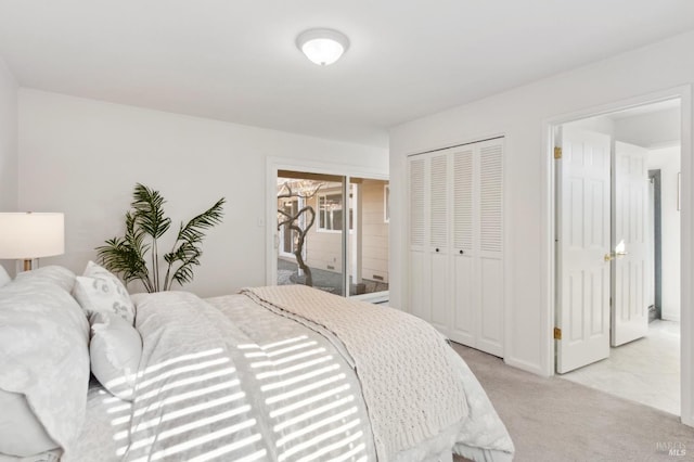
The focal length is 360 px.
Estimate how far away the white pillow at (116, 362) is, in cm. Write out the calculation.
Opposite edges: (116, 314), (114, 396)
Physical size: about 28.5 cm
Size in pixels = sqrt((116 - 114)^2 + (396 - 314)^2) = 82 px
Distance = focal length * physical size / size in pixels = 360 * 28.5 / 82 = 125.1 cm
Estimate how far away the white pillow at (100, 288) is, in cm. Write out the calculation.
Opposite edges: (77, 276), (134, 324)
Physical size: about 35.0 cm
Size in pixels = sqrt((134 - 77)^2 + (324 - 276)^2) = 75 px
Distance = focal length * physical size / size in pixels = 360 * 35.0 / 75 = 168.0 cm
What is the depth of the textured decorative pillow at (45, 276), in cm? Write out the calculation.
Opposite edges: (17, 274), (74, 285)
Physical size: about 27.3 cm
Size in pixels = sqrt((74 - 17)^2 + (285 - 274)^2) = 58 px
Distance = focal length * physical size / size in pixels = 360 * 27.3 / 58 = 169.4 cm
